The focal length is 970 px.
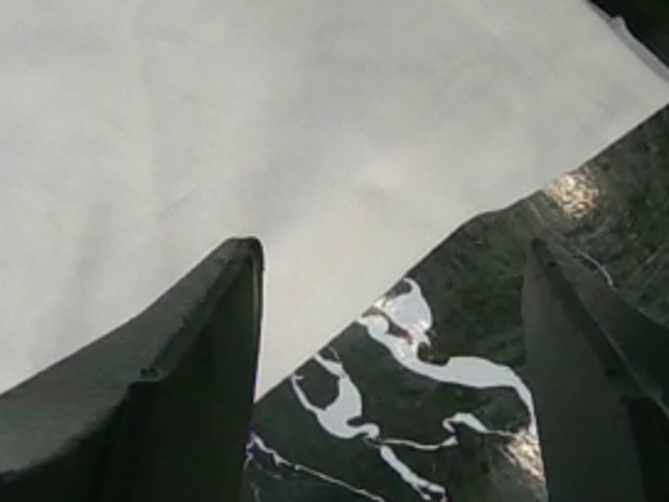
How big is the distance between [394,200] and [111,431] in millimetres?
162

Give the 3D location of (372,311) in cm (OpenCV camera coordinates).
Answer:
(1.1, 1.6, 27.0)

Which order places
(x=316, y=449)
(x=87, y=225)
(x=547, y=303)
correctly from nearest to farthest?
(x=547, y=303) → (x=87, y=225) → (x=316, y=449)

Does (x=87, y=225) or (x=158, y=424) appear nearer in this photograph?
(x=158, y=424)

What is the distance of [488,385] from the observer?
0.277 meters

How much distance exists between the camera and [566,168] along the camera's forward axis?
0.209m

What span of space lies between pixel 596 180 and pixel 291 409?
0.125 m

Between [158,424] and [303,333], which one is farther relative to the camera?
[303,333]

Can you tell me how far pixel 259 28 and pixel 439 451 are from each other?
0.146m

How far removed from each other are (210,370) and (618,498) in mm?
48

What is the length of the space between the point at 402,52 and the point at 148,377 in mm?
131

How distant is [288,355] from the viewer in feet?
0.935

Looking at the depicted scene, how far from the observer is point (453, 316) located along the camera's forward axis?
26.4 centimetres

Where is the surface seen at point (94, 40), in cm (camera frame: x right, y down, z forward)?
(-5.8, -5.1, 23.4)

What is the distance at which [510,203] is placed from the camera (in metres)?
0.223

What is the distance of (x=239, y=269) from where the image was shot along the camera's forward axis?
5.43 inches

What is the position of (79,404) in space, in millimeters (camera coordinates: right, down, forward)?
(-23, 14, 90)

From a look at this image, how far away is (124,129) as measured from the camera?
0.247 metres

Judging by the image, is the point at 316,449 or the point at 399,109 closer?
the point at 399,109

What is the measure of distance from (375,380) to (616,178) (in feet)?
0.324

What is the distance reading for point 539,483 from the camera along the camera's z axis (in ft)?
0.979

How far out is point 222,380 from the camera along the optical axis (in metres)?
0.122

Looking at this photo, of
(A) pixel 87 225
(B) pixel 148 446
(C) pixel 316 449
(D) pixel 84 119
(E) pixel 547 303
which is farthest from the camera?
(C) pixel 316 449
